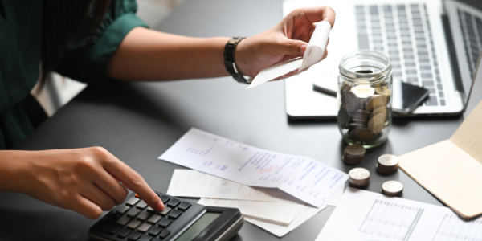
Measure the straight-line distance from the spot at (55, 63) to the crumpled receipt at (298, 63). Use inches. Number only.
15.1
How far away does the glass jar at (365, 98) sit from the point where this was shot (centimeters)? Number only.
68.7
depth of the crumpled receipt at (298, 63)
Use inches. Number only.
26.1
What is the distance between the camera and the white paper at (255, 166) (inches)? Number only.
28.1
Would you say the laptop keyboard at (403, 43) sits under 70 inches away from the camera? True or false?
true
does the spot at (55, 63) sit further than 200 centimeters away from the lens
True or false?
false
